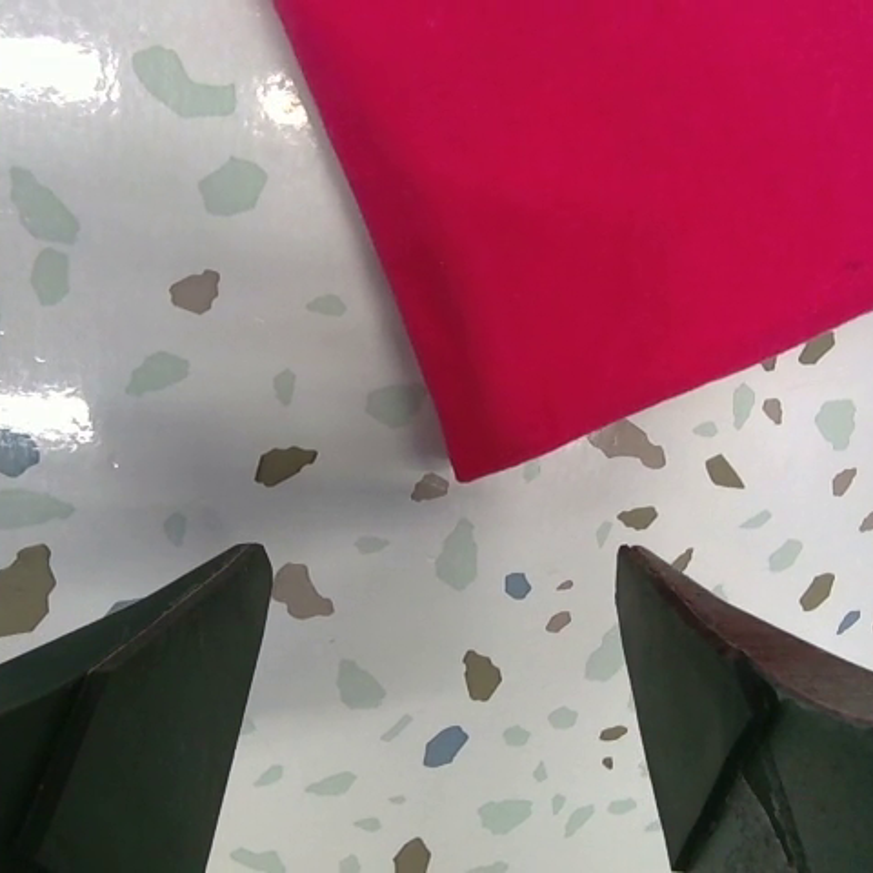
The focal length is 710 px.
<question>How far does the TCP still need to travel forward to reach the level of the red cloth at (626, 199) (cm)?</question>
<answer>7.3</answer>
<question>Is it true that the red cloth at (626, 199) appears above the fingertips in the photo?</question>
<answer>yep</answer>
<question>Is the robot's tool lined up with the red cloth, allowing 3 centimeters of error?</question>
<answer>nope</answer>
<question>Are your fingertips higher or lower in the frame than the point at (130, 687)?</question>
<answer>higher</answer>
